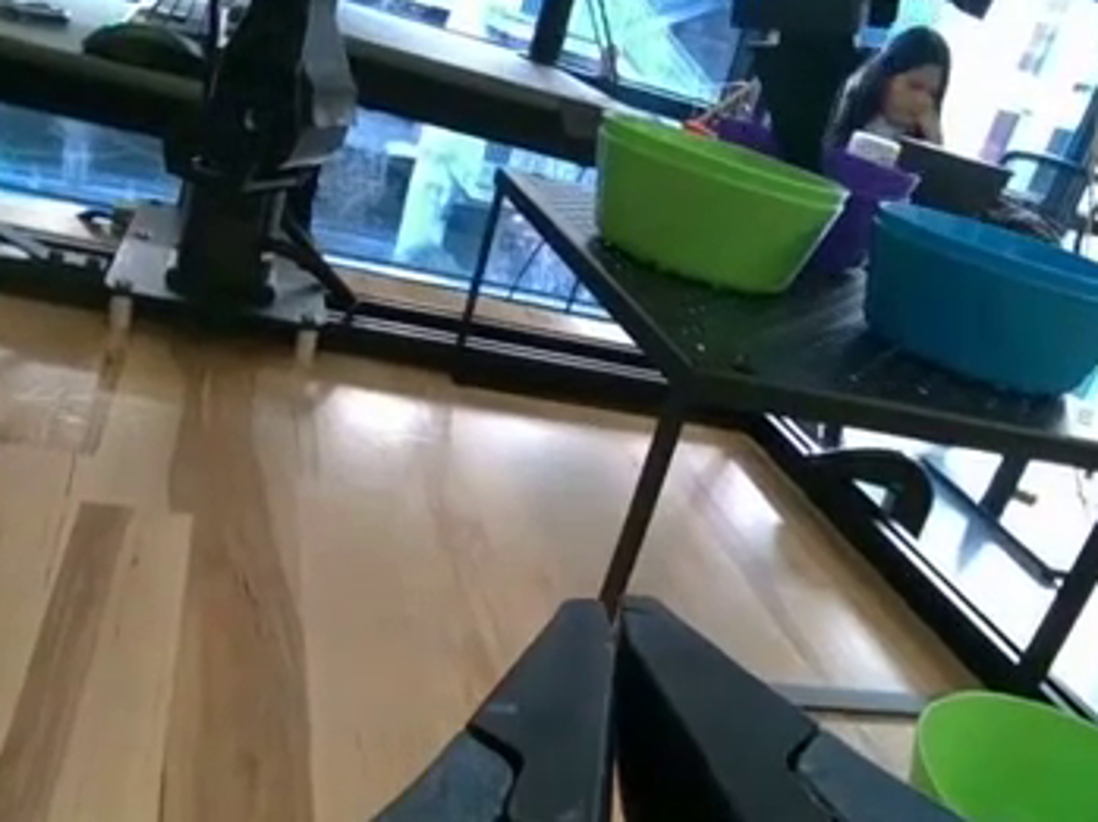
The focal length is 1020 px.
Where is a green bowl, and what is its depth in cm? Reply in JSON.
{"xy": [715, 212], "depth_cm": 43.7}
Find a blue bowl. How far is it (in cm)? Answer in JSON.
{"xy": [1011, 310], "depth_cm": 40.9}
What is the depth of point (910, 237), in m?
0.428
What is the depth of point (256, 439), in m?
0.511
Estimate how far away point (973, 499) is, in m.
3.392
